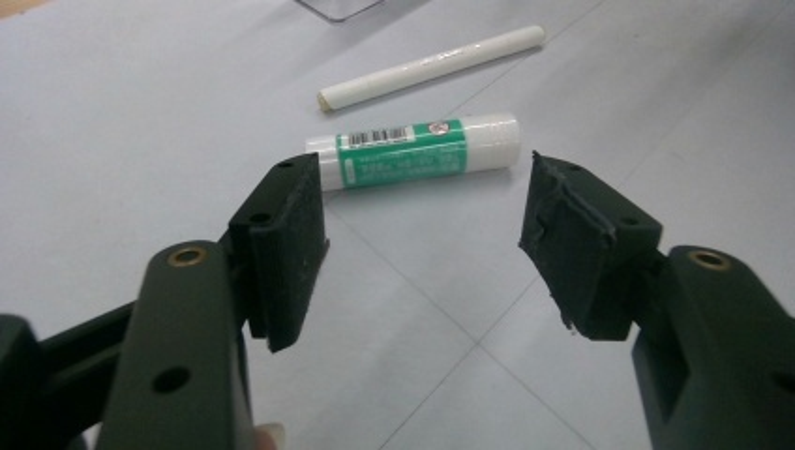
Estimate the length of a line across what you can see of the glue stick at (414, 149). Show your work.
Actual size ≈ 2.4 cm
Opposite edges: (411, 124), (418, 178)
Size in the image = √((418 − 411)² + (178 − 124)²) = 54 px
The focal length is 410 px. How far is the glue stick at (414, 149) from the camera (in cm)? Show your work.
Distance from the camera = focal length × actual size / size in the image = 410 × 2.4 / 54 = 18.2 cm
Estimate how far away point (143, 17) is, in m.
0.288
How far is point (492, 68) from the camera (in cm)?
24.5
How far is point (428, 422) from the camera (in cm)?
13.8
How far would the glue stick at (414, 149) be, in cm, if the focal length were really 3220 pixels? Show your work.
Distance from the camera = focal length × actual size / size in the image = 3220 × 2.4 / 54 = 143.1 cm
